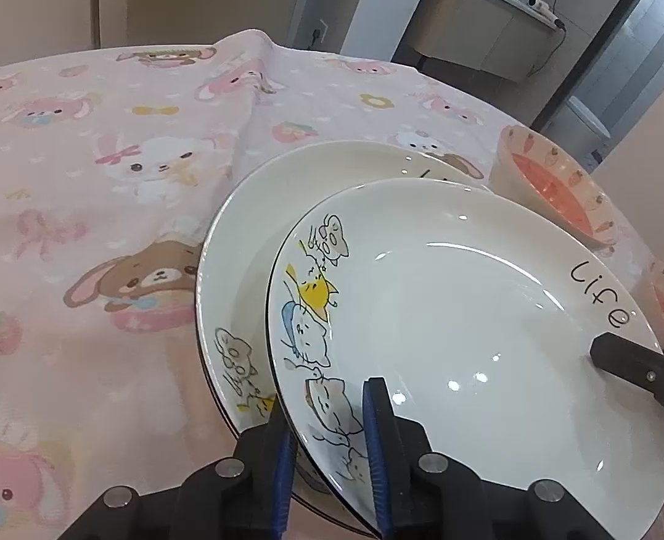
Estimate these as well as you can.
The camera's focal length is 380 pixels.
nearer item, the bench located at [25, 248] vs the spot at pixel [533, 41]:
the bench located at [25, 248]
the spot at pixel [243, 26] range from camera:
39 in
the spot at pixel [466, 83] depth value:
84 in
